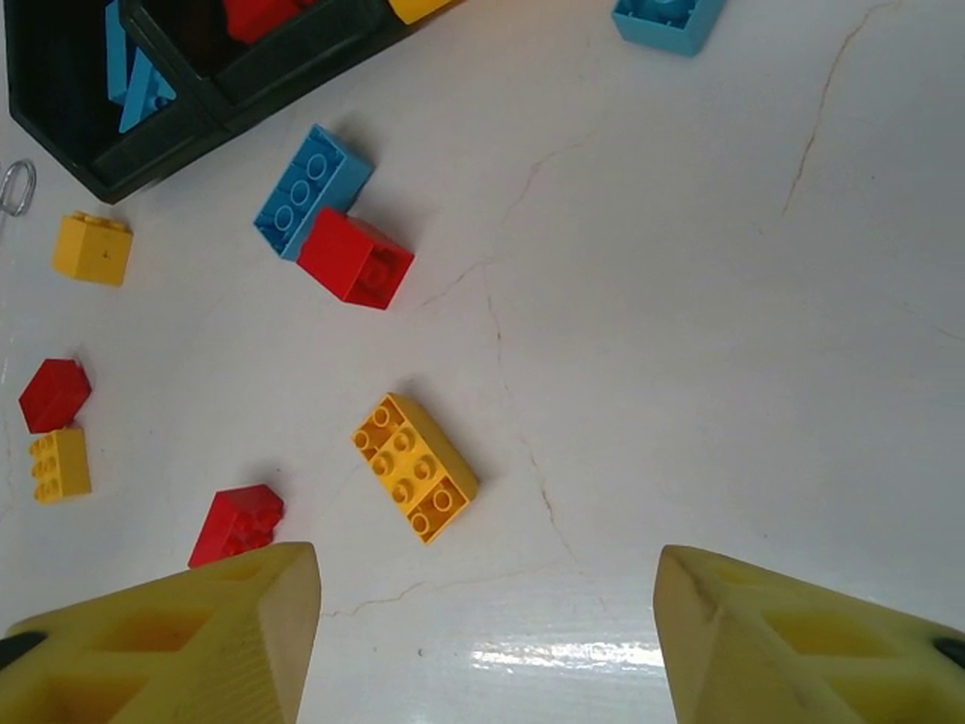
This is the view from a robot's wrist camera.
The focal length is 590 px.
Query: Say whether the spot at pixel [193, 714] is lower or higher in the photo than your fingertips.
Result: lower
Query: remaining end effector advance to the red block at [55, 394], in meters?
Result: 0.284 m
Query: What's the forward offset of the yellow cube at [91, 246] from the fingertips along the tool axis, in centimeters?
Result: 31.2 cm
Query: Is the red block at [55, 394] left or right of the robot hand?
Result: left
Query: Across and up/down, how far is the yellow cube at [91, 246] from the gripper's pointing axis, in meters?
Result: left 0.263 m, down 0.035 m
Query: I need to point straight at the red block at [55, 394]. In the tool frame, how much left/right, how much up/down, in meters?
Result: left 0.301 m, down 0.132 m
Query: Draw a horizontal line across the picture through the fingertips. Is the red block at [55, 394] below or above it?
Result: above
